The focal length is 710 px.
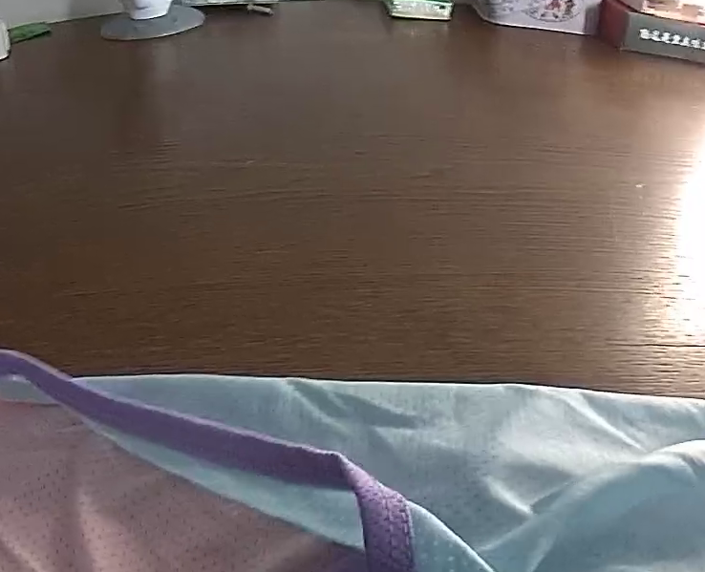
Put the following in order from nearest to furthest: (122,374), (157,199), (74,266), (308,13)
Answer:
1. (122,374)
2. (74,266)
3. (157,199)
4. (308,13)

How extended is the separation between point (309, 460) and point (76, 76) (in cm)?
39.3

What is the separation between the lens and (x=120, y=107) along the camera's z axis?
41.8 centimetres

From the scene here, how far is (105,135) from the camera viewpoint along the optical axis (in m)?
0.386

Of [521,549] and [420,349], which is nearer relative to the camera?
[521,549]

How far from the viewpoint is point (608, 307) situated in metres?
0.272

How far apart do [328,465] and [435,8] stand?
48.9cm

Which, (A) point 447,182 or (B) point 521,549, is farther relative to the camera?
(A) point 447,182

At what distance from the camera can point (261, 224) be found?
1.006ft

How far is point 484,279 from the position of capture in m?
0.281

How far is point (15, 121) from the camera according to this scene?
0.412 metres

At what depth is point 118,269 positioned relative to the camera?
0.281 m

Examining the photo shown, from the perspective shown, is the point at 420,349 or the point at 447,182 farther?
the point at 447,182

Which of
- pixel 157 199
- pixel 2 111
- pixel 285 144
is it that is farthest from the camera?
pixel 2 111

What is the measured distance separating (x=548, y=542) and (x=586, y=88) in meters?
0.386

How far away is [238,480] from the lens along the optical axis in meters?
0.188

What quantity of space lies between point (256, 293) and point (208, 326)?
0.079ft

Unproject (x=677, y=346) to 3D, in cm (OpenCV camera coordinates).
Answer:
(12.6, 1.8, 25.6)

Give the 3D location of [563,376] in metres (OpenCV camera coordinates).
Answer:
(0.073, 0.029, 0.238)

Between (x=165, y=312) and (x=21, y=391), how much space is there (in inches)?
2.49

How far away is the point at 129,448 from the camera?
0.647 ft

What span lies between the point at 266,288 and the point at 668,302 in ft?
0.537

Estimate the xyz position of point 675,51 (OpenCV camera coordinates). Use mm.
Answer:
(280, -217, 559)
